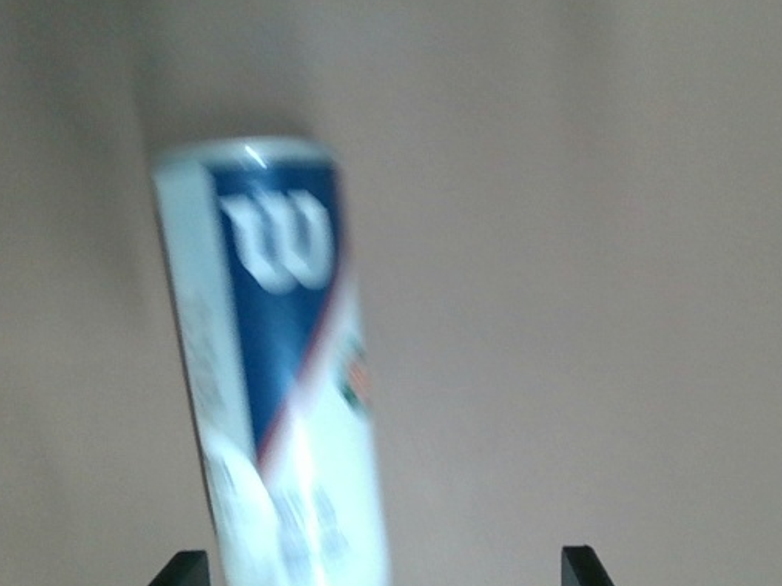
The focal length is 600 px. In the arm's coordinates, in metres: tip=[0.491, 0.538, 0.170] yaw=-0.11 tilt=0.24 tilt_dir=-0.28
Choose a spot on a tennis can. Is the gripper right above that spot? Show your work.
Tennis can: pixel (276, 400)
Where the gripper would land: (344, 442)
Gap right in the picture: about -0.028 m
Gap up in the picture: about 0.024 m
Picture right, in the arm's axes = (cos(yaw), sin(yaw)) = (cos(-0.11), sin(-0.11)) = (0.994, -0.110)
Picture up, in the arm's axes = (-sin(yaw), cos(yaw)) = (0.110, 0.994)
Move = gap right * picture right + gap up * picture up = -0.028 * (0.994, -0.110) + 0.024 * (0.110, 0.994) = (-0.025, 0.027) m
New position = tip + move = (0.491, 0.538) + (-0.025, 0.027) = (0.466, 0.565) m
Distance to move = sqrt((-0.025)^2 + 0.027^2) = 0.037 m
Lined up (within 0.02 m)? 0.037 >= 0.02, so no
